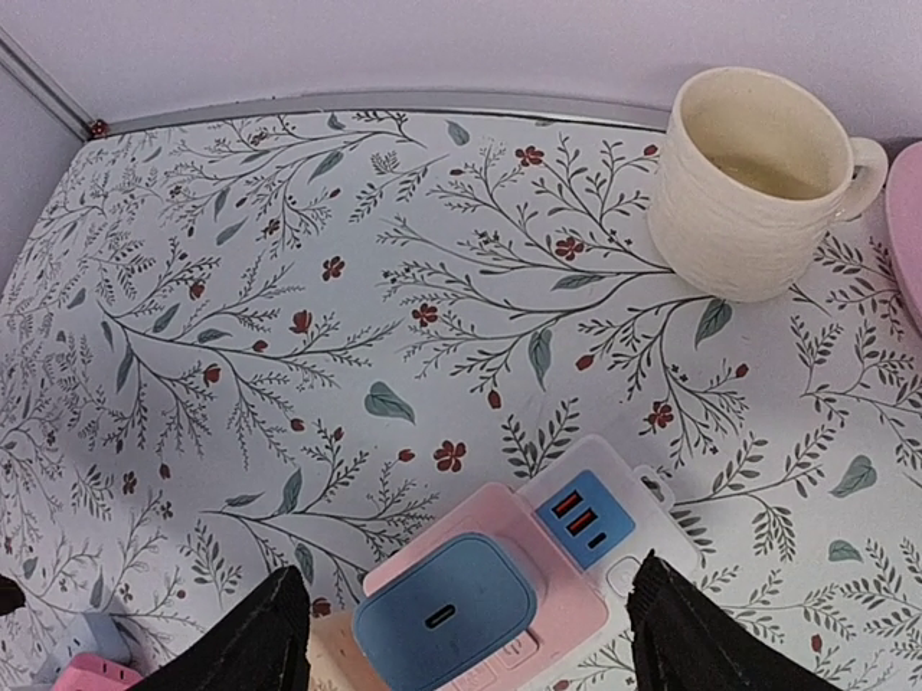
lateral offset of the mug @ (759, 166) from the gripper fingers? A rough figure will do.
0.17 m to the right.

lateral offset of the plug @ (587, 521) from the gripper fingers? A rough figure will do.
0.05 m to the right.

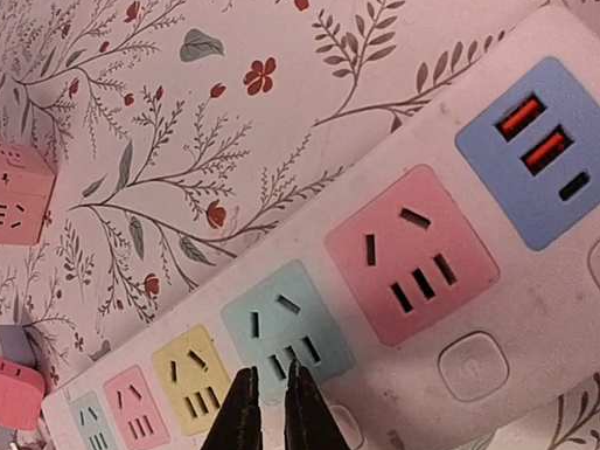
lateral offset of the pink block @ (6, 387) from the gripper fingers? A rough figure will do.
0.19 m to the left.

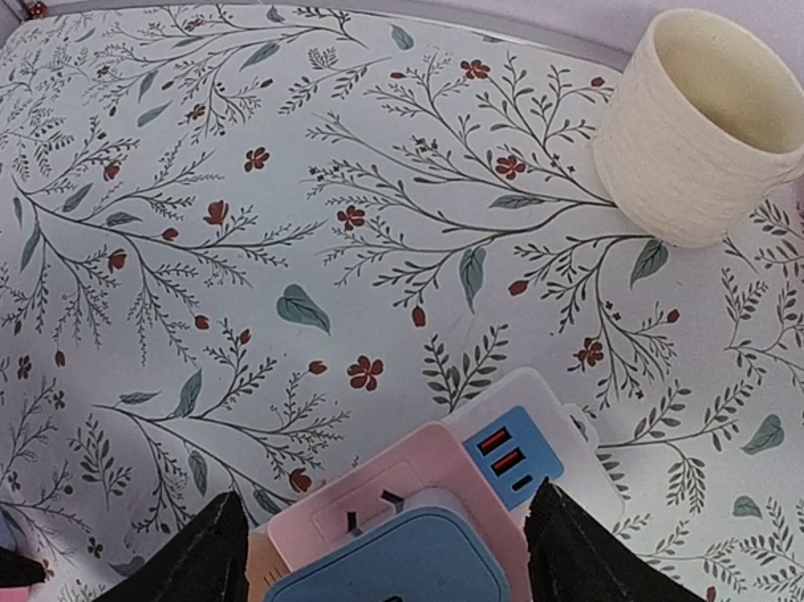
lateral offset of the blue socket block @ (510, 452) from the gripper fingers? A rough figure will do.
0.05 m to the right.

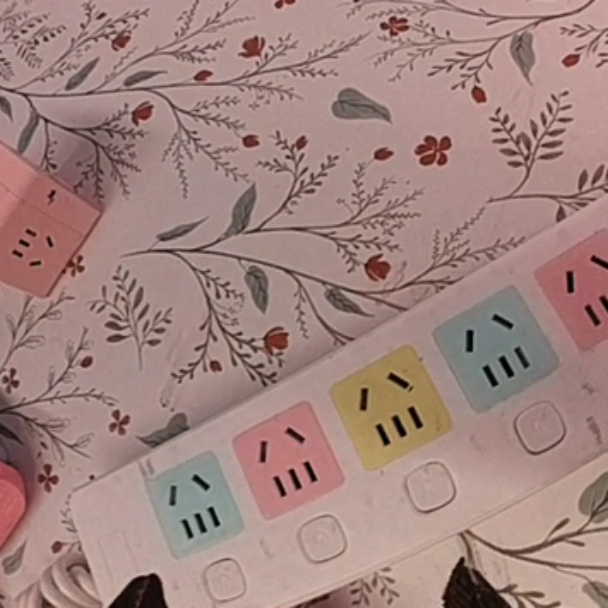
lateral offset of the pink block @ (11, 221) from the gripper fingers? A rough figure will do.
0.14 m to the left.

